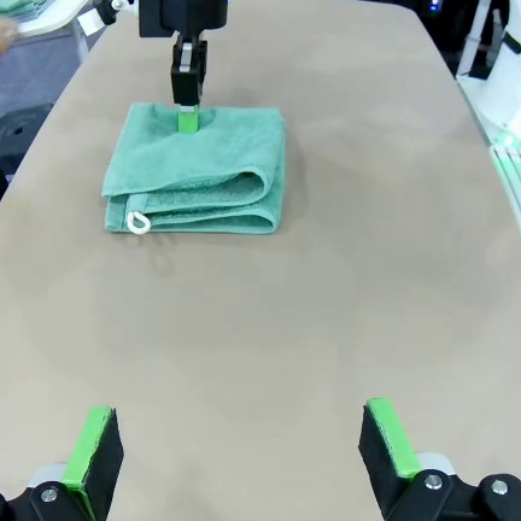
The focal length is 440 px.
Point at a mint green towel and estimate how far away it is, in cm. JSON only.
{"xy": [212, 177], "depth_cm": 41.3}
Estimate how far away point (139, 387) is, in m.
0.344
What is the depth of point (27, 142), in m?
1.259
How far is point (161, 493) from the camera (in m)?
0.301
